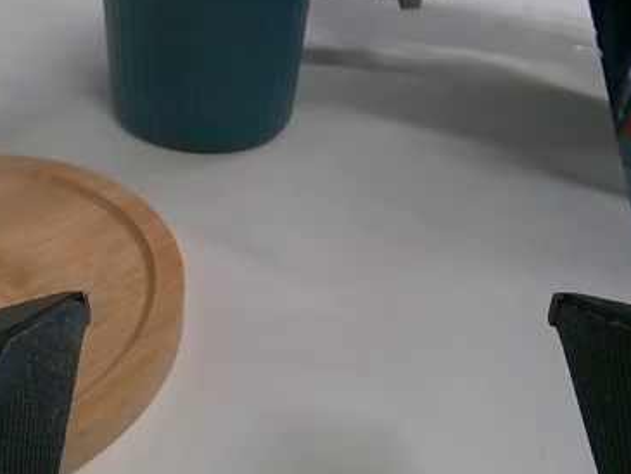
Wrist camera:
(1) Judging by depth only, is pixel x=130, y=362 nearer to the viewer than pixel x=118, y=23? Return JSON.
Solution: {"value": true}
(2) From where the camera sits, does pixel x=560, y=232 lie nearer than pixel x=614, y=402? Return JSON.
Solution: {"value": false}
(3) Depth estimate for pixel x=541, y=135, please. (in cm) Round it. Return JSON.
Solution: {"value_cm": 32}
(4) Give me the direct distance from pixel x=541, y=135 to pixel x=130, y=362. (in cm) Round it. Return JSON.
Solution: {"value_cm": 23}
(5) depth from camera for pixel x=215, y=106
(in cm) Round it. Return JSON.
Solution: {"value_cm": 25}
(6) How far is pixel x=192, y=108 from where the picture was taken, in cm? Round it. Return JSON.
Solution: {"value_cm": 25}
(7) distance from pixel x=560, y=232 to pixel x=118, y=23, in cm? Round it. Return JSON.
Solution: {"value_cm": 18}
